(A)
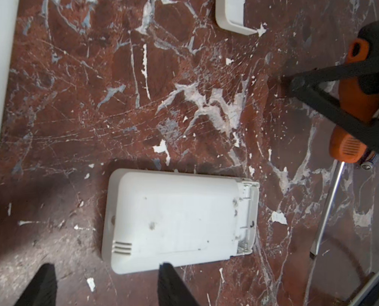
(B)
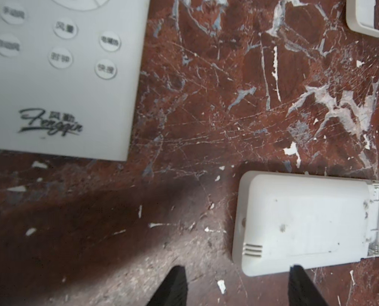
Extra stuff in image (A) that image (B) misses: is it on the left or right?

right

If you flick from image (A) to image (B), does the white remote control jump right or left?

right

